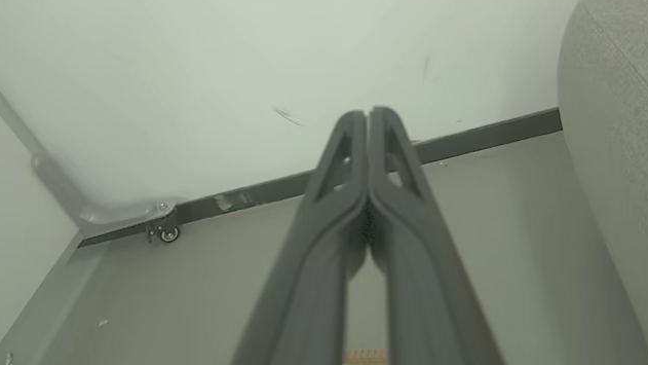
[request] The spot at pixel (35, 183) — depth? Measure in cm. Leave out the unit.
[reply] 99
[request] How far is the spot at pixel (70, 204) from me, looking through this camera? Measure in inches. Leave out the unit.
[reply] 41
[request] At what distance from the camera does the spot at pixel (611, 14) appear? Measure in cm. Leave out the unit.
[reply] 43
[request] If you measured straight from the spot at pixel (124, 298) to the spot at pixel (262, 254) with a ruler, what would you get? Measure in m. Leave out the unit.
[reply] 0.28
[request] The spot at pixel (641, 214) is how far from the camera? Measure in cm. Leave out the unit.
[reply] 35
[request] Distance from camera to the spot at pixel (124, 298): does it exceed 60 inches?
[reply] no
